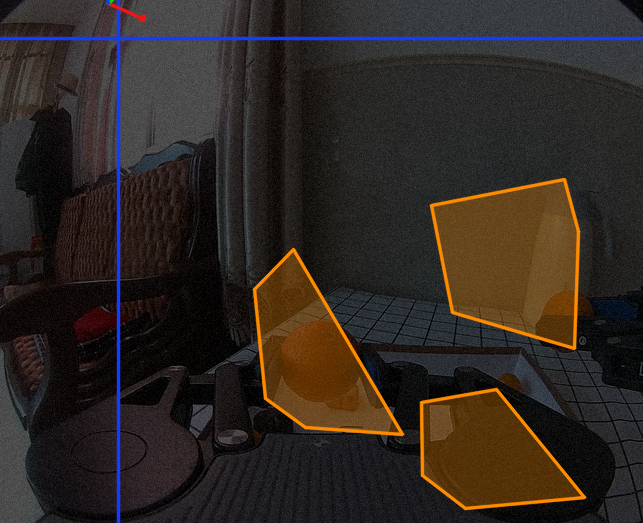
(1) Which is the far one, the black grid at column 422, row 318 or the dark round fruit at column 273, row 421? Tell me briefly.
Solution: The black grid sits farther back.
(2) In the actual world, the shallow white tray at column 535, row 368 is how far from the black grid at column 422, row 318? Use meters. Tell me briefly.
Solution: I'd say 0.270 m.
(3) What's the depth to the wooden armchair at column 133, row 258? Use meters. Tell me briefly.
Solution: 0.827 m, roughly.
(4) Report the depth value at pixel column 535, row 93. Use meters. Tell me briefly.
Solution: Its depth is about 0.429 m.
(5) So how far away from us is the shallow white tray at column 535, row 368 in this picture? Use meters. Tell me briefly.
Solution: 0.277 m or so.
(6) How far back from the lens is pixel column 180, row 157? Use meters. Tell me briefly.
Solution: About 0.769 m.
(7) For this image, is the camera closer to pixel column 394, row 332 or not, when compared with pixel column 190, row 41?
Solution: Yes.
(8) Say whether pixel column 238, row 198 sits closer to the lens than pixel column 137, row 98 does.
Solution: Yes.
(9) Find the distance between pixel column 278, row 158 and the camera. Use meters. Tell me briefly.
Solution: That's 0.647 m.
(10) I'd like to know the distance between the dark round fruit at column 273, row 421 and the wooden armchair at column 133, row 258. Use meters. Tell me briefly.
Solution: Best guess: 0.824 m.
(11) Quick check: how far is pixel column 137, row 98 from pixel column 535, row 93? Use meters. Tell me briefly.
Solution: The distance is about 1.732 m.
